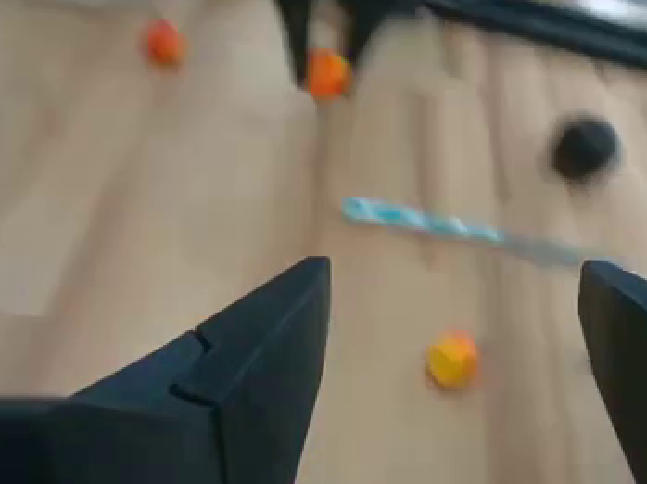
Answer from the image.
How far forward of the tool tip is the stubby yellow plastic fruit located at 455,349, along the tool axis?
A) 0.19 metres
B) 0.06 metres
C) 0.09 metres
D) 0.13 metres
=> A) 0.19 metres
